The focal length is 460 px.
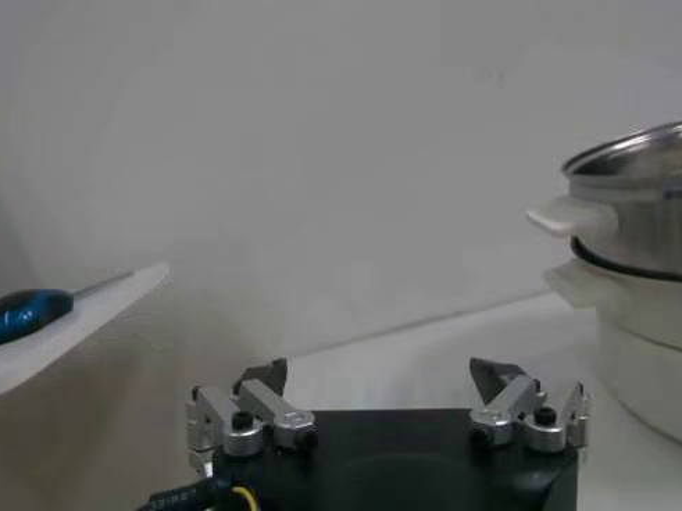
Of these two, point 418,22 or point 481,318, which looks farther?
point 481,318

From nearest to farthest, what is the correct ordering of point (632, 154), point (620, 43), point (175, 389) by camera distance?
point (632, 154) < point (620, 43) < point (175, 389)

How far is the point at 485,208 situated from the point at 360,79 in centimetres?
25.3

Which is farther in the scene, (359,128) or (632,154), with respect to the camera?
(359,128)

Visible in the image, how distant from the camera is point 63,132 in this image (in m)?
0.66

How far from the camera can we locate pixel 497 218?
2.163 ft

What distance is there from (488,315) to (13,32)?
30.26 inches

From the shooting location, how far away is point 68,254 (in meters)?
0.70

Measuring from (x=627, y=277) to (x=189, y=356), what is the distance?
62.5 cm

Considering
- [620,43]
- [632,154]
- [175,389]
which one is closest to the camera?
[632,154]

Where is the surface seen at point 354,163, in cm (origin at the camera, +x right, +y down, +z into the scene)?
(2.0, -13.1, 64.9)

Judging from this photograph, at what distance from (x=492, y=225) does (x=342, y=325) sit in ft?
0.89

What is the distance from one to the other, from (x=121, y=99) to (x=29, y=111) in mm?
135

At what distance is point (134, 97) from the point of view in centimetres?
64.2

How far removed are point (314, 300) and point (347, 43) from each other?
14.44 inches

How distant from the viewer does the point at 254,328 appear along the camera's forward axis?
28.16 inches

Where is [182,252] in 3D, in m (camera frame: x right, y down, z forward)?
(-0.236, -0.005, 0.690)

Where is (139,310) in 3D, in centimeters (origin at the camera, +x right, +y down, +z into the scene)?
(-31.1, 8.5, 71.4)

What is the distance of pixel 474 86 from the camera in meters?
0.62

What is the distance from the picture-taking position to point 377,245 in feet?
2.22

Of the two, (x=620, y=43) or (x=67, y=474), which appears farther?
(x=67, y=474)

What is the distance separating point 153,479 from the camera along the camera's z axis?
0.79 meters

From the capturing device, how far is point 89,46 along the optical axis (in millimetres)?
630
